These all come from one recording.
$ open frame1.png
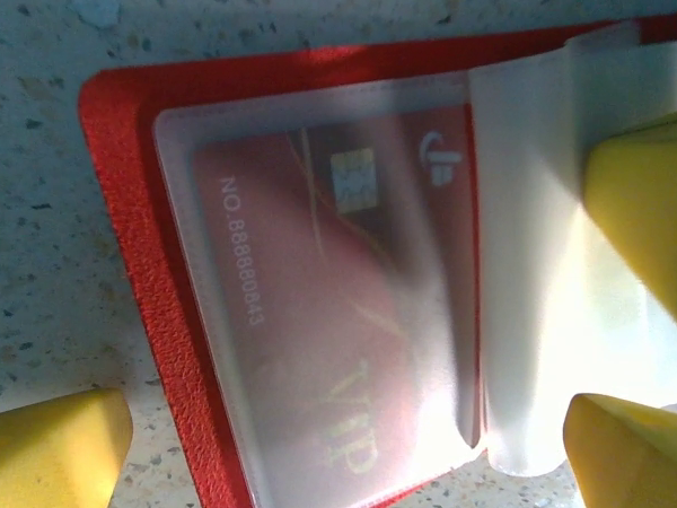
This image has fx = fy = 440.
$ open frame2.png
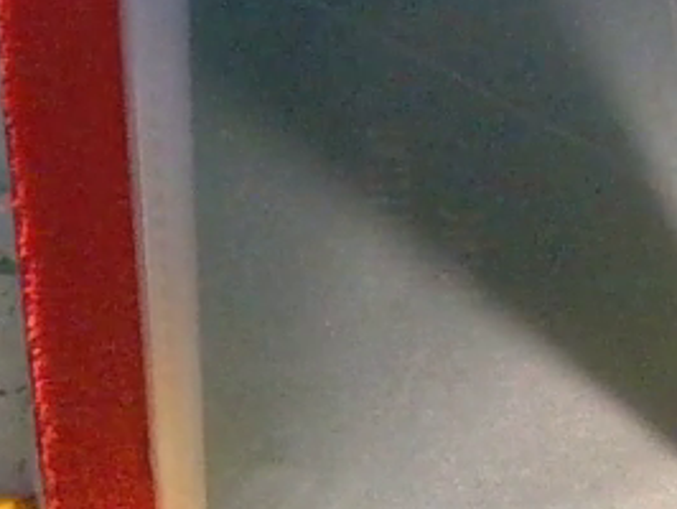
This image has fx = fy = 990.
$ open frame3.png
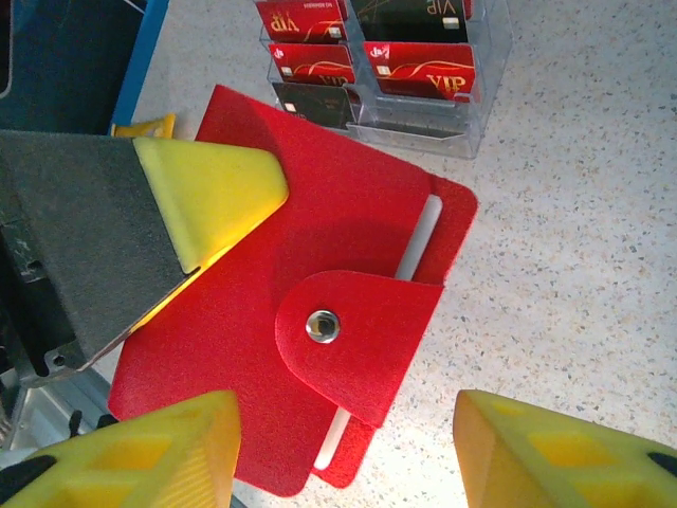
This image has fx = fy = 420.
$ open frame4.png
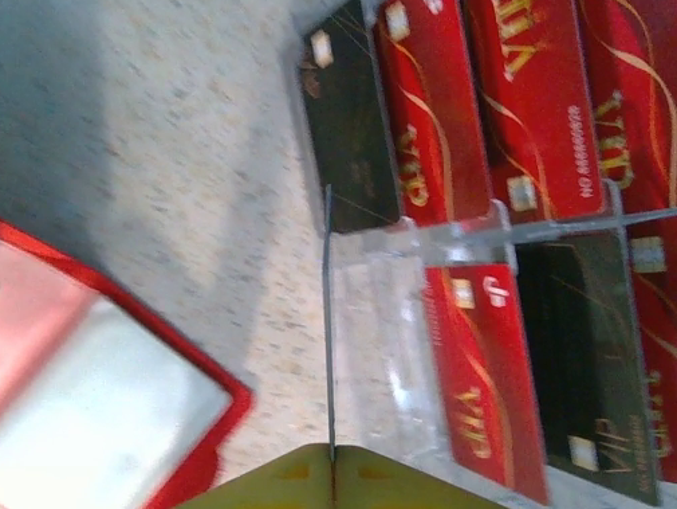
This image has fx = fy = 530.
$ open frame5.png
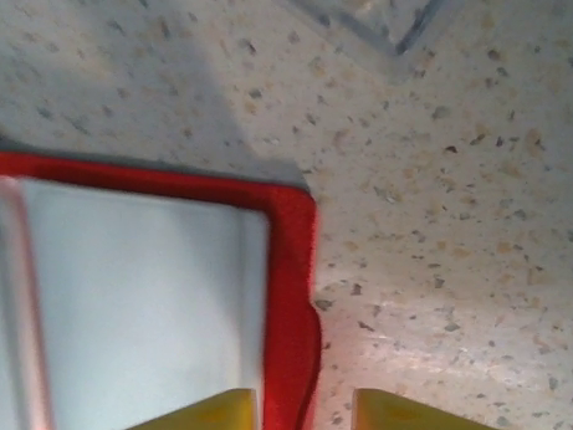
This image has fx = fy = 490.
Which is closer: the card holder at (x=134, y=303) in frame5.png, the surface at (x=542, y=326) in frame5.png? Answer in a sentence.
I'd say the surface at (x=542, y=326) in frame5.png.
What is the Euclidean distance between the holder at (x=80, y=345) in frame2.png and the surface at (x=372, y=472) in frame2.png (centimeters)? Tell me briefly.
Estimated: 2.7cm.
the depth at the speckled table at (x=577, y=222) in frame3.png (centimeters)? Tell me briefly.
Somewhere near 29.5cm.
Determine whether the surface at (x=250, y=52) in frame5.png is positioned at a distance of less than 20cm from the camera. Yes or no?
yes
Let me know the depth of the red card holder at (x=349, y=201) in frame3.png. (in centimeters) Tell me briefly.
About 12.1cm from the camera.
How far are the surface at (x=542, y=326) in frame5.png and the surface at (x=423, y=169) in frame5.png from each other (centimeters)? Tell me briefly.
Just about 4.5cm.
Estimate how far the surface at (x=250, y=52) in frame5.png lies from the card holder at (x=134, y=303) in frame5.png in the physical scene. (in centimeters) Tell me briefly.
~7.5cm
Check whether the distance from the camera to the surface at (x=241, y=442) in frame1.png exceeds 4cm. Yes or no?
yes
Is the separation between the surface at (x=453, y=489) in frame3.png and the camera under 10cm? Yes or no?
no
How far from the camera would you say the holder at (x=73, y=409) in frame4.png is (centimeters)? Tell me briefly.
22.7cm, roughly.
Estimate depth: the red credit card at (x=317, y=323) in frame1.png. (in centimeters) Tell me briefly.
Approximately 8.9cm.
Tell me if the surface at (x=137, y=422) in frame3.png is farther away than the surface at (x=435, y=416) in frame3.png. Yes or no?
no
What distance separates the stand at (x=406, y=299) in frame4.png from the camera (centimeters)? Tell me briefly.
About 24.6cm from the camera.
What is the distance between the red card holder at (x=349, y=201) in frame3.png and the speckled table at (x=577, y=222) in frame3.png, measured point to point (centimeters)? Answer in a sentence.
That's roughly 24.1cm.
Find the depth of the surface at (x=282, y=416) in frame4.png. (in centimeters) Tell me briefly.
Close to 23.9cm.
